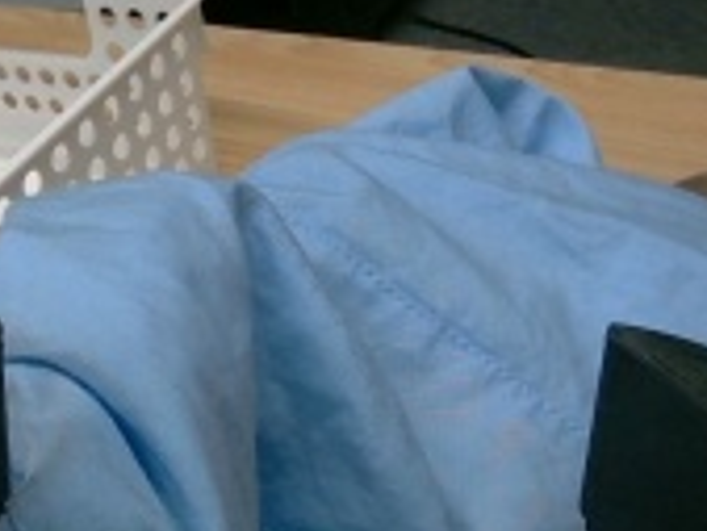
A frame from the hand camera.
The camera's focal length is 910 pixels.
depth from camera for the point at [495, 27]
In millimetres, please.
It's roughly 1740 mm from the lens.
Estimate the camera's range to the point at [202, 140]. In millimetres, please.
372 mm.
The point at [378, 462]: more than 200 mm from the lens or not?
no
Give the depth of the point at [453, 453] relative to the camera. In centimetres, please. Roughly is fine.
Close to 16 cm.
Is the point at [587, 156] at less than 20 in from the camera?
yes
